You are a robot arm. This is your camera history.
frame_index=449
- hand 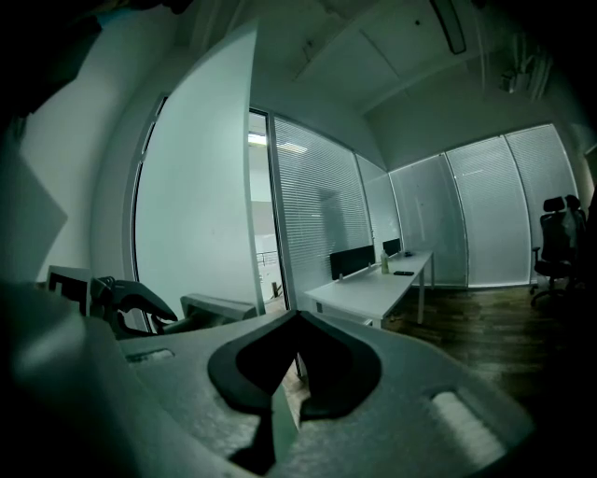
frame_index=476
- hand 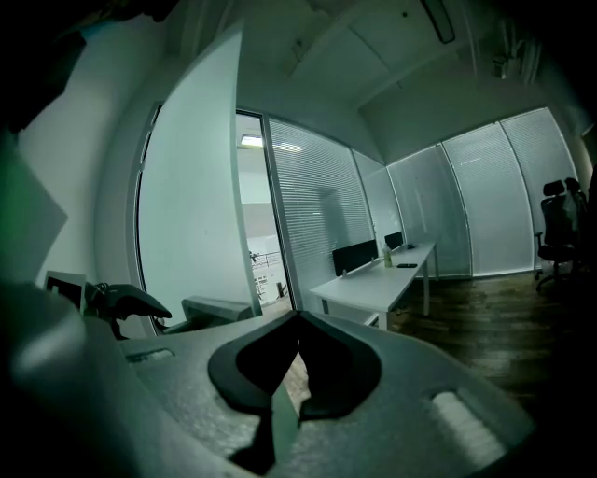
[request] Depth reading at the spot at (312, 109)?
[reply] 1.31 m
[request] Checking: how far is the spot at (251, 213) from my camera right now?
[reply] 2.08 m
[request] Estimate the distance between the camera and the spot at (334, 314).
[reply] 1.10 m
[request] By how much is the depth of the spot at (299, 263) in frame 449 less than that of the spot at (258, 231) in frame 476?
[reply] 1.07 m
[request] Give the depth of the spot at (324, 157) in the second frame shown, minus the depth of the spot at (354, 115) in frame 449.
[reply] -0.54 m
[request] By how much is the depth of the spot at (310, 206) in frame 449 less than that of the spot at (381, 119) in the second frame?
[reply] 0.85 m
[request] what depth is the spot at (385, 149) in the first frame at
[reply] 2.15 m
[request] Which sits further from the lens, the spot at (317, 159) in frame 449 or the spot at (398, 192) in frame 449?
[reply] the spot at (398, 192) in frame 449
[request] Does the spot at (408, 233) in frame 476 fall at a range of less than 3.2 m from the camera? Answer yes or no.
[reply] yes
